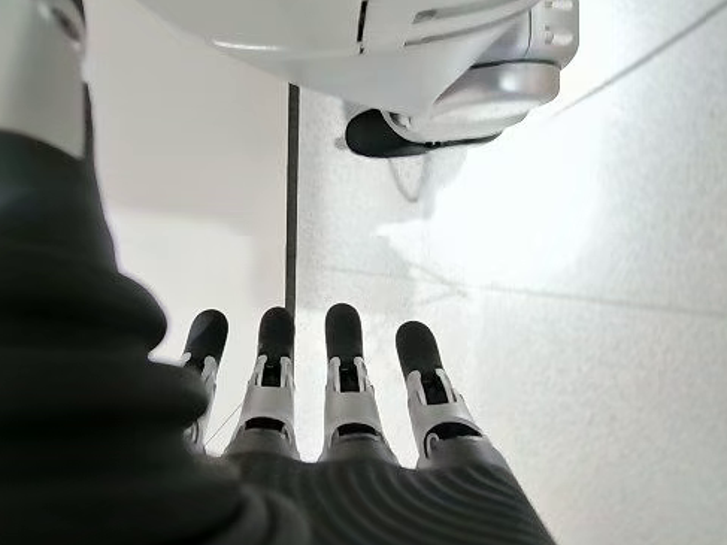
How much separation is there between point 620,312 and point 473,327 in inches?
6.12

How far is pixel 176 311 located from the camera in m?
0.364

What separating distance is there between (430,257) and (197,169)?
1.135ft

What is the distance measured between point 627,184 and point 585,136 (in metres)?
0.068

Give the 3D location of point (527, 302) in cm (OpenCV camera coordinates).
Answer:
(19.4, 3.3, 61.6)

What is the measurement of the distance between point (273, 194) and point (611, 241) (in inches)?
15.18

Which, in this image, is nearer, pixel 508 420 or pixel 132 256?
pixel 132 256

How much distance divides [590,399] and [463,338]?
153 mm

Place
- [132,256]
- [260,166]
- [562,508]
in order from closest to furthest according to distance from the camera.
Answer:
[132,256]
[260,166]
[562,508]

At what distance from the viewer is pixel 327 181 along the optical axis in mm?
618

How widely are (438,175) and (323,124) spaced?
0.161 metres

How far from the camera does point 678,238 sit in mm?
575

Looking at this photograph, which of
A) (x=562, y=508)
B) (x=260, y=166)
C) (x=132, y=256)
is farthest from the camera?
(x=562, y=508)

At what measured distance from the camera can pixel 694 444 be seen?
62.7cm

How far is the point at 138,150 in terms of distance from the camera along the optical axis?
0.954 feet

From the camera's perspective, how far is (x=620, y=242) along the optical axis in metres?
0.583

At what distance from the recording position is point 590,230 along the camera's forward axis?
584mm

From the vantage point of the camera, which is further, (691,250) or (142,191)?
(691,250)

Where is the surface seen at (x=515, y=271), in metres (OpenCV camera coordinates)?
(0.180, -0.004, 0.609)

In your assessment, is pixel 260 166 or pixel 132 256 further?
pixel 260 166

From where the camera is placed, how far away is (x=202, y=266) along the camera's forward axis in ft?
1.288

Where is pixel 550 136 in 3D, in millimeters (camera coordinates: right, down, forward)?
(207, -156, 565)

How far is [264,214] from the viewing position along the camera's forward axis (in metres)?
0.524
